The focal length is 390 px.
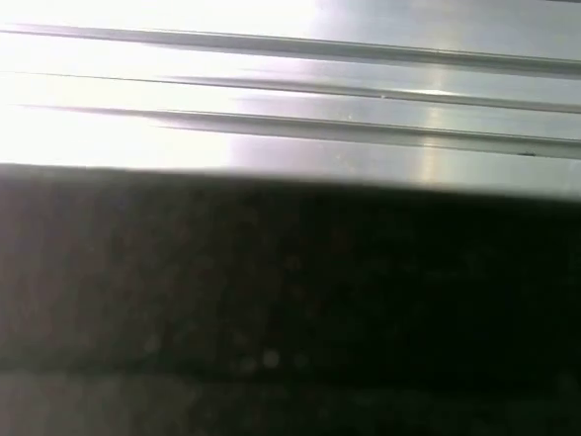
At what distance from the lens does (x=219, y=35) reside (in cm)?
19.2

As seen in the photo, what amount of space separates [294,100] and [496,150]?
101mm

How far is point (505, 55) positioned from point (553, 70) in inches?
1.05

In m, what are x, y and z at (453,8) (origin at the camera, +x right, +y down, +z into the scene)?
(0.081, -0.104, 0.197)

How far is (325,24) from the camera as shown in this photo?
195 mm

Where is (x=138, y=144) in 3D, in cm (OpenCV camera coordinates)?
(-7.3, -3.5, 18.9)

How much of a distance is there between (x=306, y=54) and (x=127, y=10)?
9.1cm

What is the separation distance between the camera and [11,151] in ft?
0.606

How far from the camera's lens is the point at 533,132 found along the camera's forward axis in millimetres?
194

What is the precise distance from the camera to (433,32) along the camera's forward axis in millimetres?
196

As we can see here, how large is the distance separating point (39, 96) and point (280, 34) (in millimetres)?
122

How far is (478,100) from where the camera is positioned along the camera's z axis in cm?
19.6

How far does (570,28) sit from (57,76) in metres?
0.256

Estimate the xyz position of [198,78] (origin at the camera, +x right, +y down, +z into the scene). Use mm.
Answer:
(-46, -69, 194)

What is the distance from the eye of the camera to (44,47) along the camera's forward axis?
0.624ft

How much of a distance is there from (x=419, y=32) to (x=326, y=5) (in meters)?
0.048

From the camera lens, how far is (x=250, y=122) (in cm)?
19.2

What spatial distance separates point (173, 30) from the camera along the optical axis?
7.54 inches
